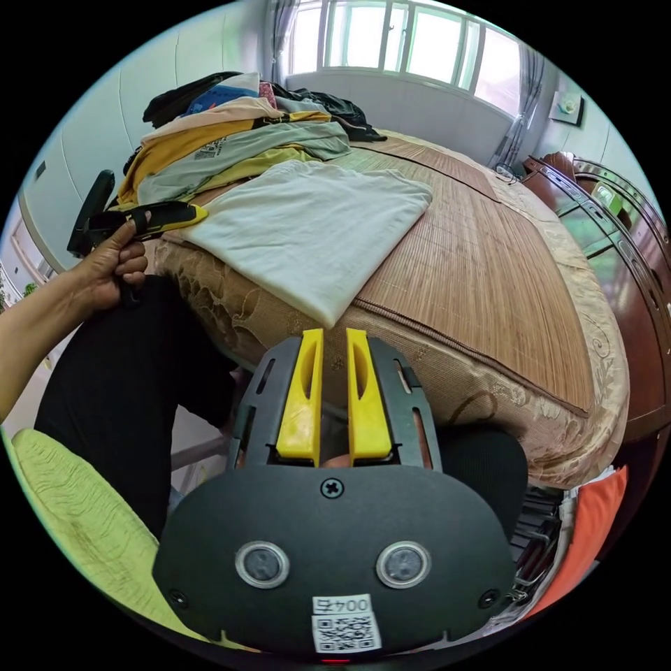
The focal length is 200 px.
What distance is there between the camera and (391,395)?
7.7 centimetres

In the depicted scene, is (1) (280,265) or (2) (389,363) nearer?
(2) (389,363)

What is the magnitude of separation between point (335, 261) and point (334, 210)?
0.336 ft

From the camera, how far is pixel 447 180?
1.354ft

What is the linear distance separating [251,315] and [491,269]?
0.347 metres

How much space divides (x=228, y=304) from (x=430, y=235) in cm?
29.8

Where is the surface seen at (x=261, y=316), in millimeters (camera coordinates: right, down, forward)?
(-82, -26, 200)

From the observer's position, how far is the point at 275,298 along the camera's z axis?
19.0cm

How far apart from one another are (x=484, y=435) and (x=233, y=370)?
592 millimetres

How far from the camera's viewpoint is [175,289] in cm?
23.5

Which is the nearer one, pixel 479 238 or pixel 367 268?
pixel 367 268

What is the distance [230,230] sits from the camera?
0.192 meters

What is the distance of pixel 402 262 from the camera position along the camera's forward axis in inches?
8.47

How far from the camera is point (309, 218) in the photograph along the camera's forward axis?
21.5 centimetres

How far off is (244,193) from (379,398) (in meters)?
0.333

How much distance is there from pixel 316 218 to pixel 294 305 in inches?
5.00

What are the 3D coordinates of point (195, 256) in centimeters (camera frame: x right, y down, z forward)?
(-19.6, -11.5, 21.2)

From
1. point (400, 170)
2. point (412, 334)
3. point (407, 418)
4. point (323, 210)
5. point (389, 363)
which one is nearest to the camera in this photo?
point (407, 418)

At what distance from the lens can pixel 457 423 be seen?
0.591 ft

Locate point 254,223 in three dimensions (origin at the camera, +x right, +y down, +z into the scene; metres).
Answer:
(-0.100, -0.141, 0.198)

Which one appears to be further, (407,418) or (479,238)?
(479,238)

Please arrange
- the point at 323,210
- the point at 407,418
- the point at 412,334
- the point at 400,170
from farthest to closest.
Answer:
the point at 400,170, the point at 323,210, the point at 412,334, the point at 407,418

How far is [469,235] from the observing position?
275mm
